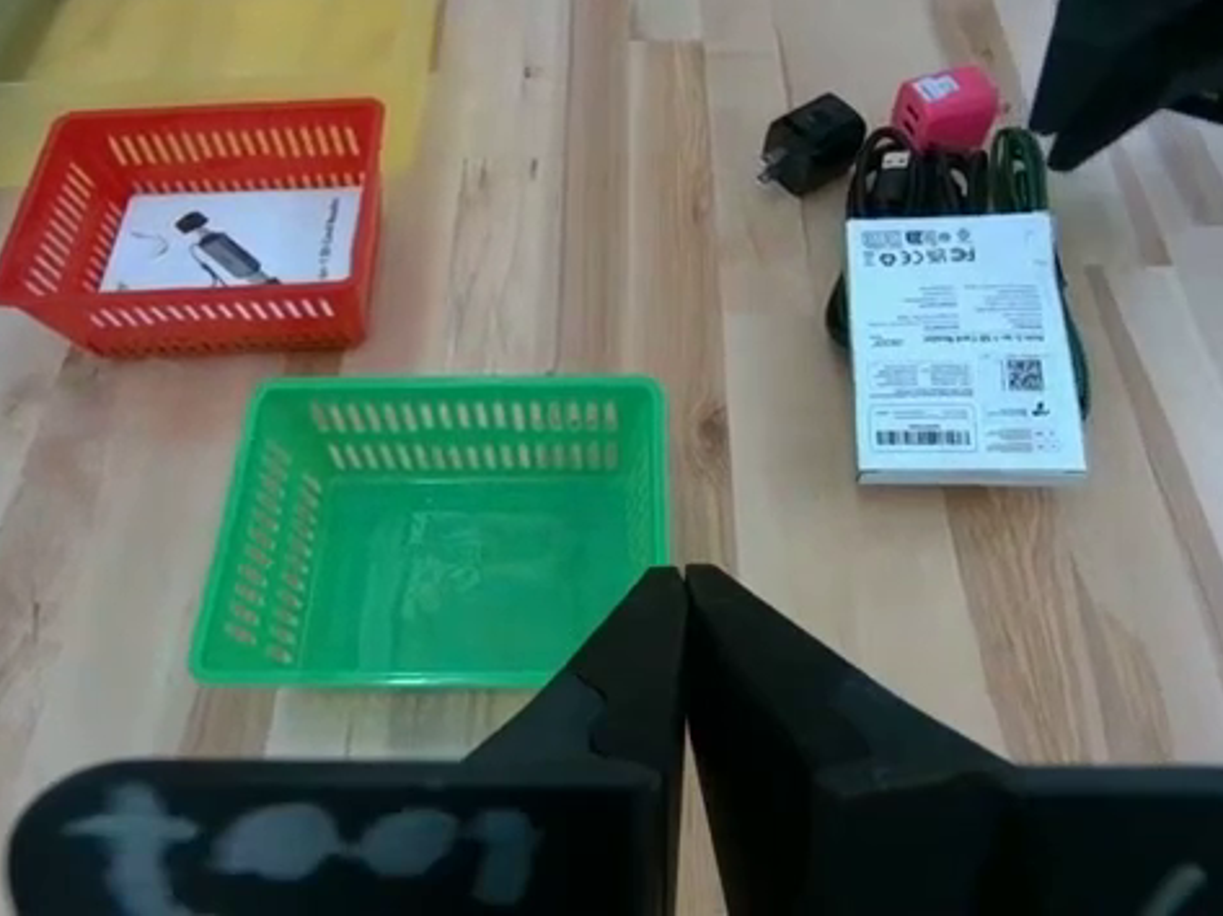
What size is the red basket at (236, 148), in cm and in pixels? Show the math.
Actual span ≈ 15.2 cm
Opposite edges: (9, 237), (376, 222)
Span in the image = √((376 - 9)² + (237 - 222)²) = 367 px
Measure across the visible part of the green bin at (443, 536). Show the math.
Actual span ≈ 15.0 cm
Opposite edges: (221, 533), (668, 533)
Span in the image = 668 - 221 = 447 px
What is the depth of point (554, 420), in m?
0.323
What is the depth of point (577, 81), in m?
0.476
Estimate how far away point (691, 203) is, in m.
0.430
